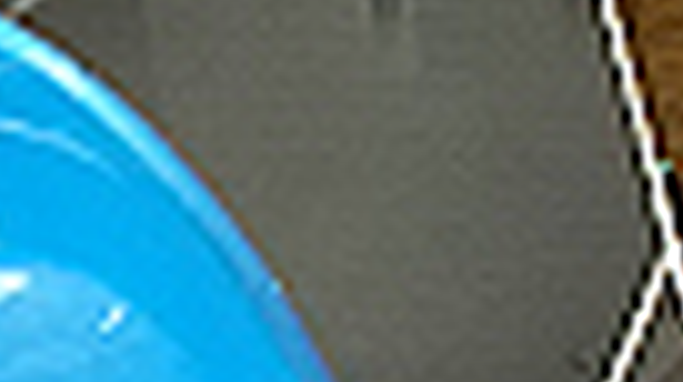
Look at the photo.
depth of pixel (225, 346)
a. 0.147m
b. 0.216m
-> a. 0.147m
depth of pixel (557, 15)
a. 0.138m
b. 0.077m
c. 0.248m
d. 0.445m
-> d. 0.445m
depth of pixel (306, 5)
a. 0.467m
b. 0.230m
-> a. 0.467m
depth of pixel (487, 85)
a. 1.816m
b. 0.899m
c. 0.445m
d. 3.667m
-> c. 0.445m
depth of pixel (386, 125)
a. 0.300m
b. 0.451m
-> b. 0.451m
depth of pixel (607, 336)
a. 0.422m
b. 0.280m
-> a. 0.422m
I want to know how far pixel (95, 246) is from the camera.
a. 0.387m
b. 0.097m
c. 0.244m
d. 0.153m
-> d. 0.153m
